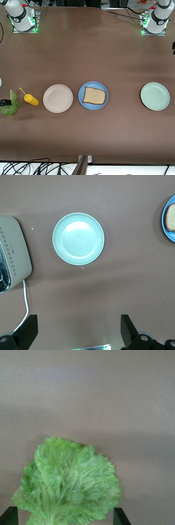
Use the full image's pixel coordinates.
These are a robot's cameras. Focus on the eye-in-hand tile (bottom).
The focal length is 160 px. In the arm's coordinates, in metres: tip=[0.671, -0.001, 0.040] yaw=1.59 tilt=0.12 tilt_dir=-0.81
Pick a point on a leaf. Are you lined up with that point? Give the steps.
Leaf: at (68, 484)
Spot straight below the gripper: (69, 501)
Offset right in the picture ≈ -0.001 m
Offset up in the picture ≈ 0.018 m
Picture right, in the arm's axes = (cos(yaw), sin(yaw)) = (cos(1.59), sin(1.59)) = (-0.019, 1.000)
Picture up, in the arm's axes = (-sin(yaw), cos(yaw)) = (-1.000, -0.019)
Move = offset right * picture right + offset up * picture up = -0.001 * (-0.019, 1.000) + 0.018 * (-1.000, -0.019) = (-0.018, -0.001) m
Target = tip + move = (0.671, -0.001) + (-0.018, -0.001) = (0.653, -0.002) m
Distance to move = sqrt((-0.018)^2 + (-0.001)^2) = 0.018 m
Lined up (within 0.02 m)? 0.018 < 0.02, so yes
